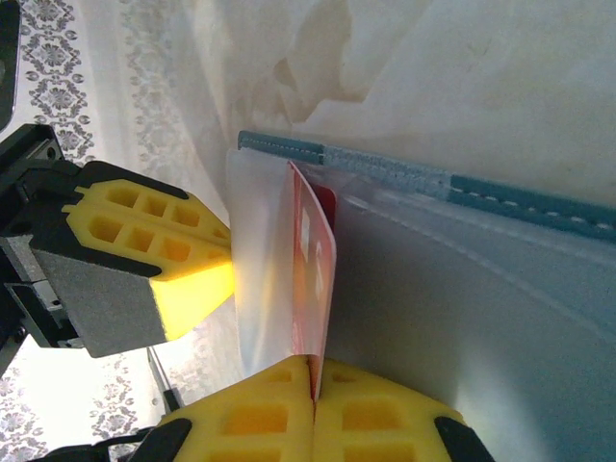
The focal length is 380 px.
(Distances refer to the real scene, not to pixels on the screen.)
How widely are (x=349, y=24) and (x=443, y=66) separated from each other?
3.0 centimetres

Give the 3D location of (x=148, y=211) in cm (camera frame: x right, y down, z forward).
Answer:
(-6.2, -0.9, 14.6)

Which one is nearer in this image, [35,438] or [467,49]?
[467,49]

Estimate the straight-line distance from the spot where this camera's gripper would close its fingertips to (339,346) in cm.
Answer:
1.3

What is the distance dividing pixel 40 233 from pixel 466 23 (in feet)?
0.416

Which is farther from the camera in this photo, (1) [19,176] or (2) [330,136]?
(1) [19,176]

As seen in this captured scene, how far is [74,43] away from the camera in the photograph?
0.551m

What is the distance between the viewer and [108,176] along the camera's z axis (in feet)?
0.477

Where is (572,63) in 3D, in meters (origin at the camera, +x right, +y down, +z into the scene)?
(0.035, -0.023, 0.050)

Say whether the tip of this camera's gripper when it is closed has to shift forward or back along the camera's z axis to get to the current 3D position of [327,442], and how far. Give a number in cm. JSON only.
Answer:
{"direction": "back", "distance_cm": 3.6}

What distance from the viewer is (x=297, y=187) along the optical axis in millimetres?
99

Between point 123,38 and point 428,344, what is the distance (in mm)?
435

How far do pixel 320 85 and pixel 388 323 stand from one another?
63 mm

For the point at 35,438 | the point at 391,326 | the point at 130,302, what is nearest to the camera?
the point at 391,326

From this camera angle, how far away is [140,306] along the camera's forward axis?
0.128 metres

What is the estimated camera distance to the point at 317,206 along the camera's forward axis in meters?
0.078

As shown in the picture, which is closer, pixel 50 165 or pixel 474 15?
pixel 474 15

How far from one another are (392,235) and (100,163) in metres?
0.125

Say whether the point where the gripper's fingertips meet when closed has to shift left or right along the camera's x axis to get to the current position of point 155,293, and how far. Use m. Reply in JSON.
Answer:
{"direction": "left", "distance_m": 0.051}

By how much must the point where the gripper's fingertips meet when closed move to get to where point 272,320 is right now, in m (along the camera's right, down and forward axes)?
(-0.013, -0.005, 0.039)

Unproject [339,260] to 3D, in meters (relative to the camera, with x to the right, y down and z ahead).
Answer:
(0.008, 0.006, 0.097)

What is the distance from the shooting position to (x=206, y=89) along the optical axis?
0.589ft

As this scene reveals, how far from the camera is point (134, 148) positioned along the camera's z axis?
1.425 ft

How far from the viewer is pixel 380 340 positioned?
8.7 cm

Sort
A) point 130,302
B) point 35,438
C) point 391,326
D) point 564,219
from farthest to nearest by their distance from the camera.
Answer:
1. point 35,438
2. point 130,302
3. point 391,326
4. point 564,219

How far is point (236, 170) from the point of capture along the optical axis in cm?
13.8

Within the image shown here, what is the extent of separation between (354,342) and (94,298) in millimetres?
87
